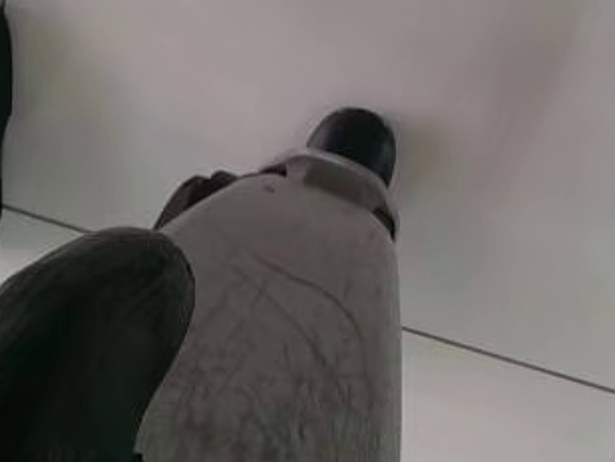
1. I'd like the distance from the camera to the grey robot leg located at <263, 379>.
12.7 centimeters.
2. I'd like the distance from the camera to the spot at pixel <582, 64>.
54.8 centimeters.
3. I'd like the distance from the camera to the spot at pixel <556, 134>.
55.9 centimeters.
